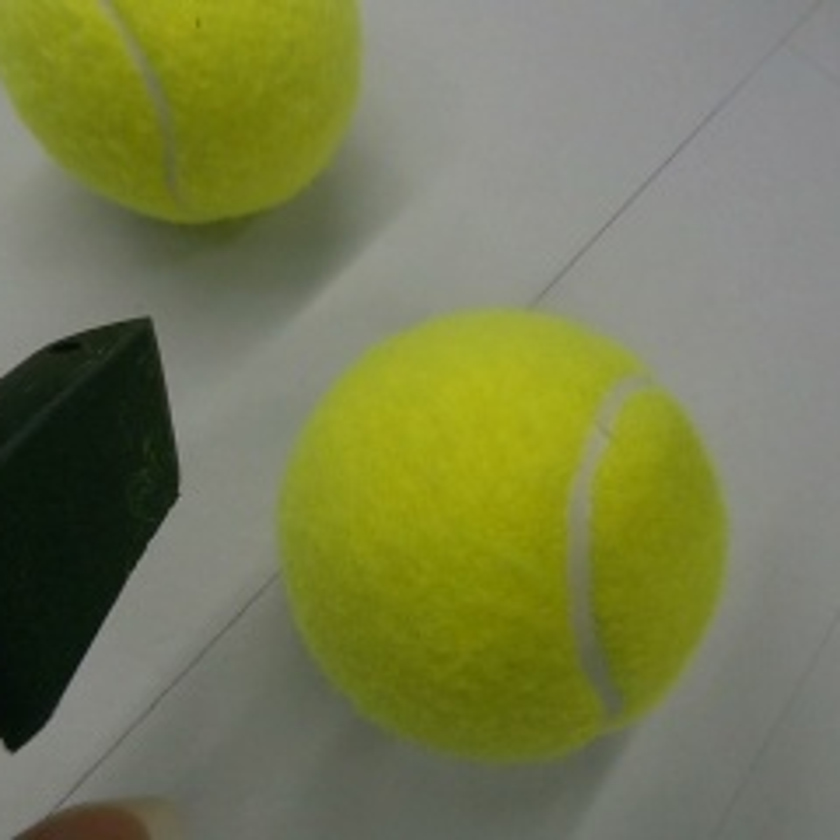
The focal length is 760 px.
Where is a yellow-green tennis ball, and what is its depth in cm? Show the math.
Location: (183, 96)
Endpoints: (19, 112), (351, 112)
Size in the image = 351 - 19 = 332 px
True size ≈ 5.7 cm
Distance = focal length · true size / size in the image = 760 · 5.7 / 332 = 13.0 cm
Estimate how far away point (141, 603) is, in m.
0.137
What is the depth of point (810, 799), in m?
0.143
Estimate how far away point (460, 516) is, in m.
0.088
